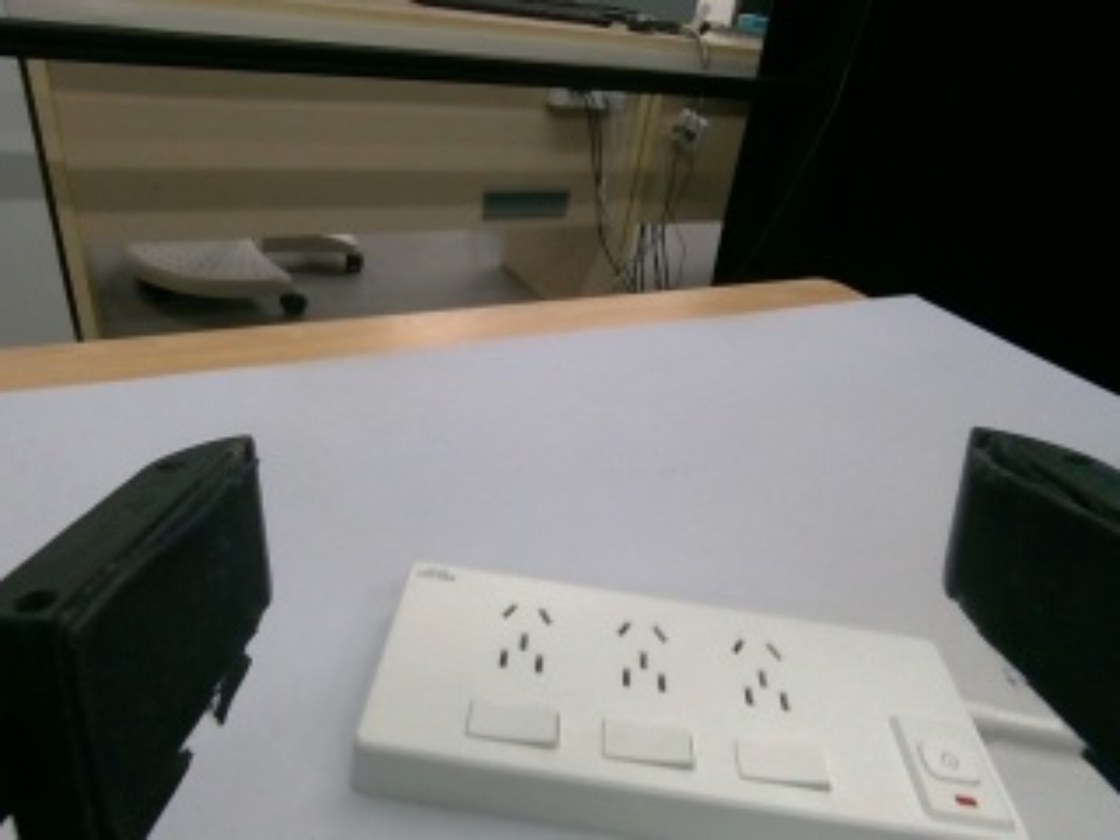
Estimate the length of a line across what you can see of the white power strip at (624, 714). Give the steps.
Real size ≈ 21.1 cm
Endpoints: (376, 676), (996, 771)
Apparent size = √((996 − 376)² + (771 − 676)²) = 627 px
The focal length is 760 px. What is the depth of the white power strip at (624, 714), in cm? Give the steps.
Distance = focal length × real size ÷ apparent size = 760 × 21.1 ÷ 627 = 25.6 cm
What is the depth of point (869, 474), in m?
0.451
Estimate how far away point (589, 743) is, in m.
0.244
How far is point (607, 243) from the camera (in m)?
1.794
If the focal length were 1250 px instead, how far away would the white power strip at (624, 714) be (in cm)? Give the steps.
Distance = focal length × real size ÷ apparent size = 1250 × 21.1 ÷ 627 = 42.1 cm
